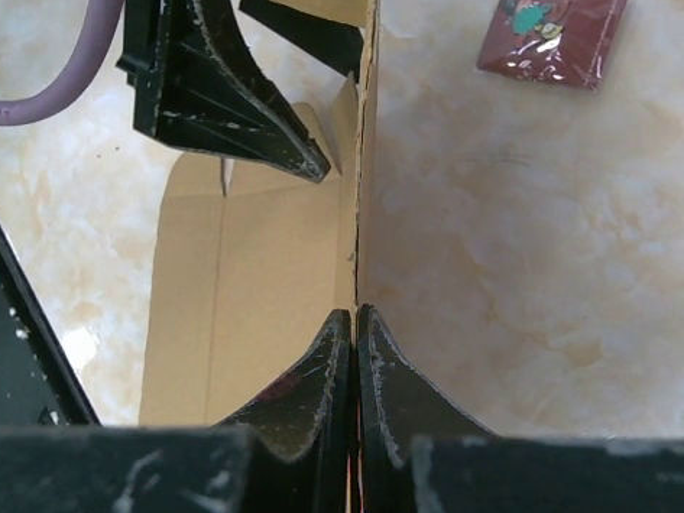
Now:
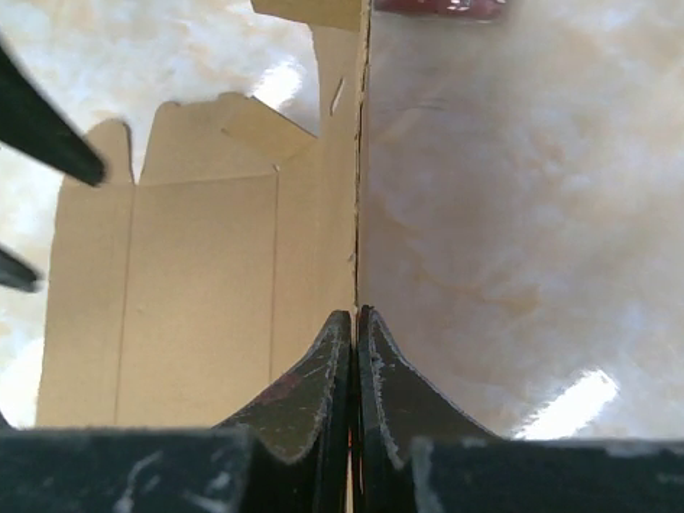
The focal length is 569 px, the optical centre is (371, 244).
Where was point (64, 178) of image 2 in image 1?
[167, 185]
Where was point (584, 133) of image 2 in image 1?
[663, 205]
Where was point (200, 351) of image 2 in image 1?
[275, 357]
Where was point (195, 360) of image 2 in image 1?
[269, 365]
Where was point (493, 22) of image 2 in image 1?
[589, 93]
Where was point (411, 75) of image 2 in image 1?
[505, 132]
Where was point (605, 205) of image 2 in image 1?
[675, 274]
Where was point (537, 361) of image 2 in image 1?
[593, 412]
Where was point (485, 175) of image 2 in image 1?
[563, 231]
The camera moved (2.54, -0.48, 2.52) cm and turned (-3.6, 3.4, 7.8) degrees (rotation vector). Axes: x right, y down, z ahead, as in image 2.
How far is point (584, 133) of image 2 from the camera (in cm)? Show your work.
Match in image 1: (663, 205)
Lens distortion: small
Corrected for the turn = (663, 205) rotated by (3.6, -3.4, -7.8) degrees = (614, 134)
Shift in x = 614 - 584 = 30 px
Pixels from centre = 614 - 371 = 243 px
Depth = (focal length * move right - pixels from centre * move ahead) / shift = (569 * 2.54 - 243 * 2.52) / 30 = (1445.26 - 612.36) / 30 = 832.9 / 30 = 27.8 cm
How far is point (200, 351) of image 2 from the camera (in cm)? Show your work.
Match in image 1: (275, 357)
Lens distortion: small
Corrected for the turn = (275, 357) rotated by (3.6, -3.4, -7.8) degrees = (255, 336)
Shift in x = 255 - 200 = 55 px
Pixels from centre = 255 - 371 = -116 px
Depth = (focal length * move right - pixels from centre * move ahead) / shift = (569 * 2.54 - (-116) * 2.52) / 55 = (1445.26 - (-292.32)) / 55 = 1737.58 / 55 = 31.6 cm
